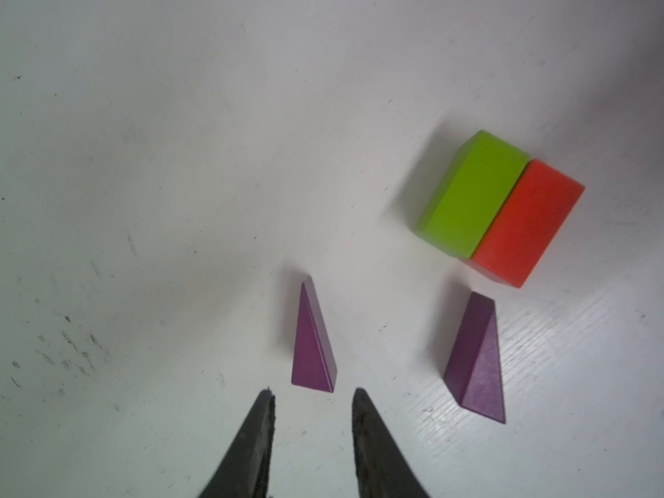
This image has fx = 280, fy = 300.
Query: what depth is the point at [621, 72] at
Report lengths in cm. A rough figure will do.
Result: In camera coordinates, the point at [621, 72] has a depth of 17 cm.
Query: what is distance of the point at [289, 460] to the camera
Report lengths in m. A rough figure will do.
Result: The point at [289, 460] sits 0.20 m from the camera.
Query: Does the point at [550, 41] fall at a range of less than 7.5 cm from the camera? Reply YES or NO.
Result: NO
